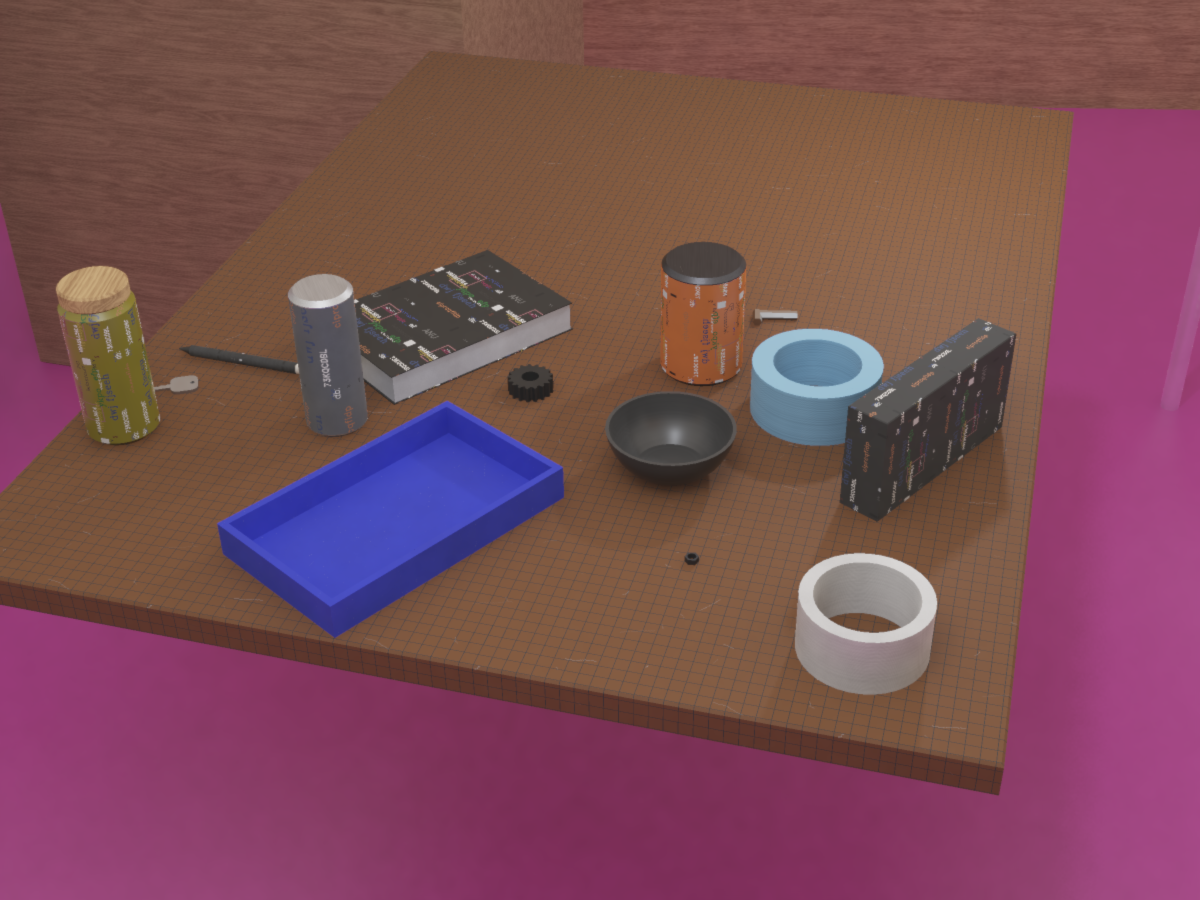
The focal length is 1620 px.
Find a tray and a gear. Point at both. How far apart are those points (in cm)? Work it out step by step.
Tray: pixel (390, 516), depth ≈ 128.9 cm
Gear: pixel (530, 383), depth ≈ 142.4 cm
Gap across the image ≈ 15.4 cm
Depth gap = 142.4 − 128.9 = 13.5 cm
Distance = √(gap across the image² + depth gap²) = √(15.4² + 13.5²) = 20.5 cm
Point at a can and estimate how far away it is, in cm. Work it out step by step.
Location: (328, 354)
Edges: (318, 275), (340, 435)
Size in pixels = √((340 − 318)² + (435 − 275)²) = 162 px
Real size ≈ 14.0 cm
Distance from the camera = focal length × real size ÷ size in pixels = 1620 × 14.0 ÷ 162 = 140.0 cm
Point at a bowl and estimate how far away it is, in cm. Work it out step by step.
Location: (670, 436)
Edges: (607, 438), (734, 438)
Size in pixels = 734 − 607 = 127 px
Real size ≈ 10.4 cm
Distance from the camera = focal length × real size ÷ size in pixels = 1620 × 10.4 ÷ 127 = 132.7 cm
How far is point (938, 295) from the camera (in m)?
1.568
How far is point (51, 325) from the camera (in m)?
2.640
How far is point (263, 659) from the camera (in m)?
2.094
